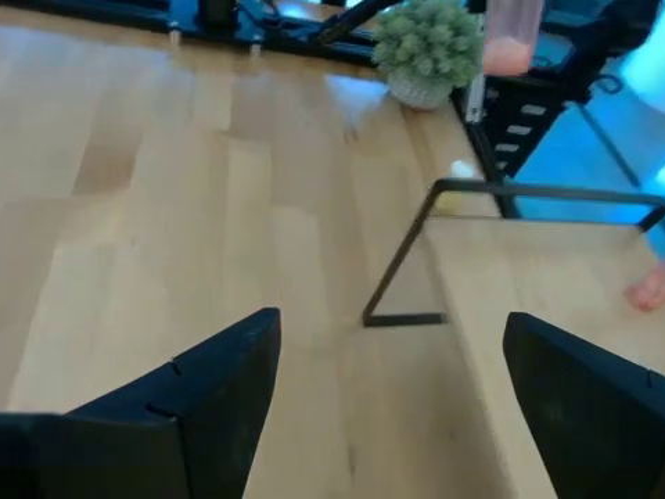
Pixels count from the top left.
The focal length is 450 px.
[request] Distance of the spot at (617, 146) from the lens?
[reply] Approx. 237.8 cm
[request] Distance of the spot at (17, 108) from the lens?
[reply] Approx. 48.9 cm
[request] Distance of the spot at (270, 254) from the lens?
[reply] Approx. 44.0 cm
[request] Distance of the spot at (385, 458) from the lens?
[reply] Approx. 35.1 cm
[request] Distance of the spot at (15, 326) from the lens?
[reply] Approx. 35.0 cm
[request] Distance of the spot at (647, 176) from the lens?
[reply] Approx. 224.3 cm
